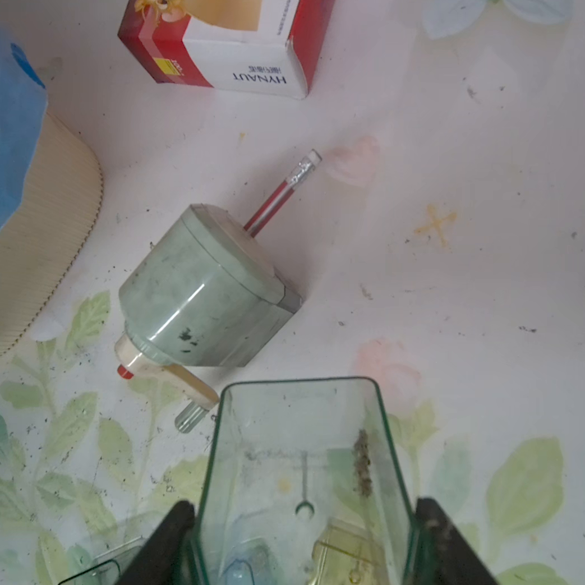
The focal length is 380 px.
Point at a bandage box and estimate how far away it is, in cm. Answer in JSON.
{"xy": [225, 17], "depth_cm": 24.0}
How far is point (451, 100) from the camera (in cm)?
23.7
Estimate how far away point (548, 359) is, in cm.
20.2
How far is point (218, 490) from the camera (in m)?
0.10
